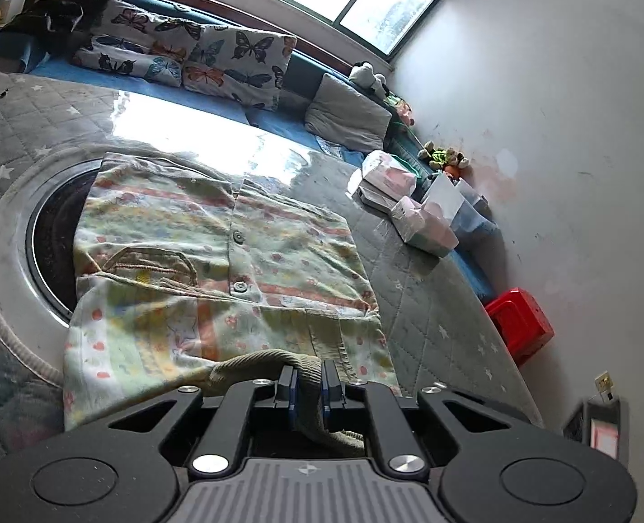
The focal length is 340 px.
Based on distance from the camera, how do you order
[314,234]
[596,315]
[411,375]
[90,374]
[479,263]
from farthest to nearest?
1. [479,263]
2. [596,315]
3. [314,234]
4. [411,375]
5. [90,374]

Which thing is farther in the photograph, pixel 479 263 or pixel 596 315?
pixel 479 263

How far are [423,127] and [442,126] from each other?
0.18m

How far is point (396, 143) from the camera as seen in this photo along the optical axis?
2.31 meters

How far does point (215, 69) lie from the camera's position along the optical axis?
1.53 m

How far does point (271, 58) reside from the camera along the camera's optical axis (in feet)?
5.40

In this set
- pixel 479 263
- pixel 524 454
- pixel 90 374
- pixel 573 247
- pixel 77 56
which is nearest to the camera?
pixel 524 454

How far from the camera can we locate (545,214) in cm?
157.8

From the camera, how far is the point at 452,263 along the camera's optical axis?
2.229 ft

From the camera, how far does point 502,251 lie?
5.860 feet

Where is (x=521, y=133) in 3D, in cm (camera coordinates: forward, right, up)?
(173.5, 125.3, 82.4)

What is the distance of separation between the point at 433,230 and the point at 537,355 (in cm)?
142.4

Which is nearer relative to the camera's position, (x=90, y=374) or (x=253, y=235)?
(x=90, y=374)

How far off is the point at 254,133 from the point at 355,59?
2575 millimetres

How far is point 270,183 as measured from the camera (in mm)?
470

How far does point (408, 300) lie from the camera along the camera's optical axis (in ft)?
1.52

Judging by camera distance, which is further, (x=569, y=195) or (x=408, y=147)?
(x=408, y=147)

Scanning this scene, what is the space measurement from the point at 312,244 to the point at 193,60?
162.5 cm

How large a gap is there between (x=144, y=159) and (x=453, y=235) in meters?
0.54

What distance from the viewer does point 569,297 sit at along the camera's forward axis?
1.40 meters

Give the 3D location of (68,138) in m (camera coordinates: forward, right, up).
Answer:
(0.295, -0.298, 0.154)

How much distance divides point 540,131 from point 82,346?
2.26m

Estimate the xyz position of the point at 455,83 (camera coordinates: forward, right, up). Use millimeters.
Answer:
(2178, 1031, 1386)
